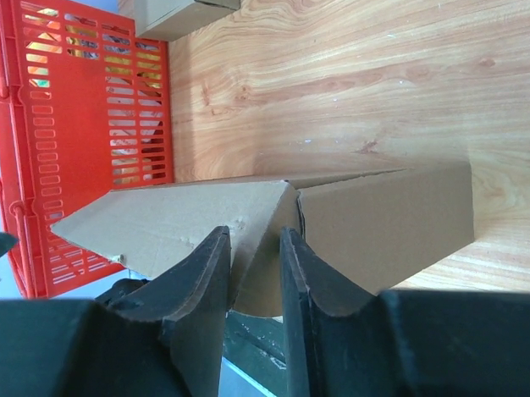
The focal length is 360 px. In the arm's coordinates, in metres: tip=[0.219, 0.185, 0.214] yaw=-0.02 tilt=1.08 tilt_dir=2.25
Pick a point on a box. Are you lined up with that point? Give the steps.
Box: at (383, 219)
Spot straight below the gripper: (243, 235)
Gap right in the image ~ 0.014 m
Gap up in the image ~ -0.003 m
Image right, in the arm's axes = (cos(yaw), sin(yaw)) = (cos(-0.02), sin(-0.02)) = (1.000, -0.020)
Image up, in the arm's axes = (-sin(yaw), cos(yaw)) = (0.020, 1.000)
Move = gap right * image right + gap up * image up = 0.014 * (1.000, -0.020) + (-0.003) * (0.020, 1.000) = (0.014, -0.003) m
Goal = tip + move = (0.219, 0.185) + (0.014, -0.003) = (0.233, 0.182) m
Length of the move = sqrt(0.014**2 + (-0.003)**2) = 0.014 m
Lined up (within 0.02 m)? 0.014 < 0.02, so yes
